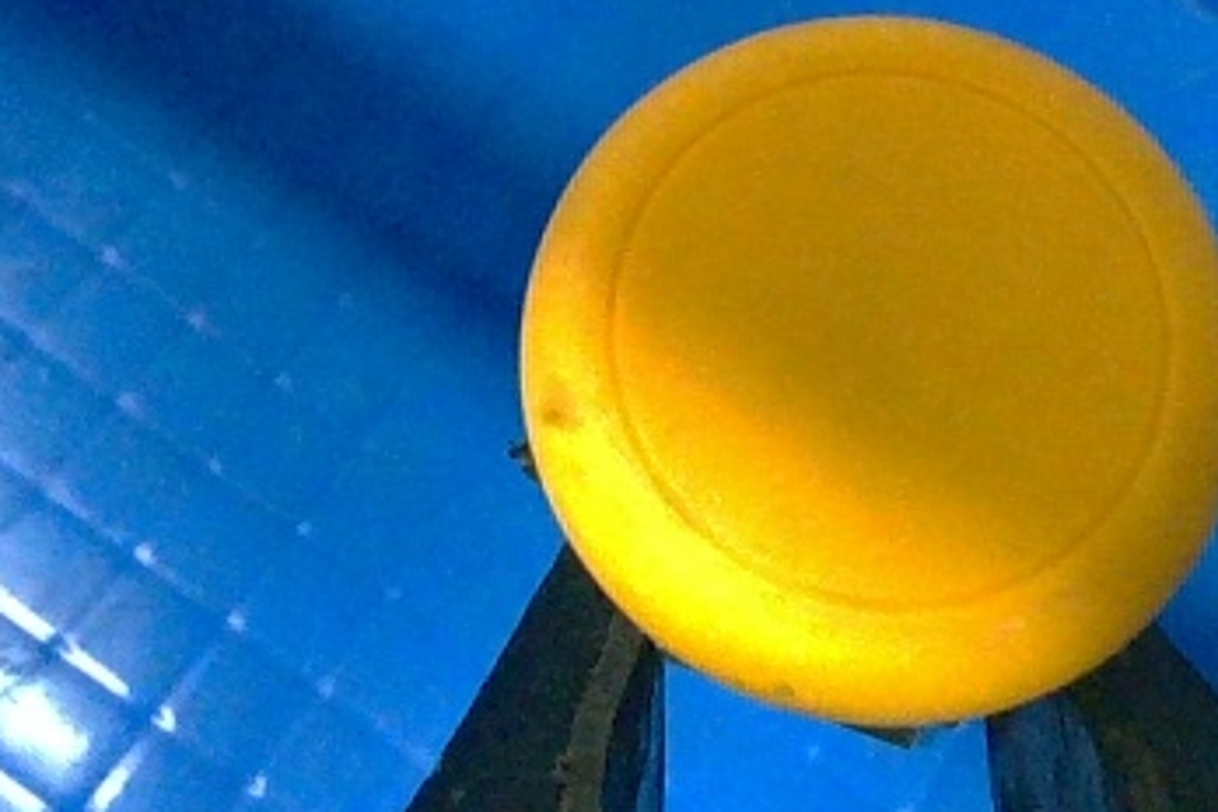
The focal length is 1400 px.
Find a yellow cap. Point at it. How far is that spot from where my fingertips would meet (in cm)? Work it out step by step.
Where the fingertips would meet: pixel (813, 529), depth ≈ 10.1 cm
Yellow cap: pixel (887, 355), depth ≈ 7.1 cm
Forward = object depth - fingertip depth = 7.1 - 10.1 = -3.0 cm
Right of the fingertips ≈ 0.1 cm
Down from the fingertips ≈ -1.6 cm
Total distance = sqrt(forward^2 + right^2 + down^2) = sqrt((-3.0)^2 + 0.1^2 + (-1.6)^2) = 3.4 cm
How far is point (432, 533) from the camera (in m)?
0.272
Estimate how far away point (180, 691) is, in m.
0.256
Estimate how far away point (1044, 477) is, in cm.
6.8
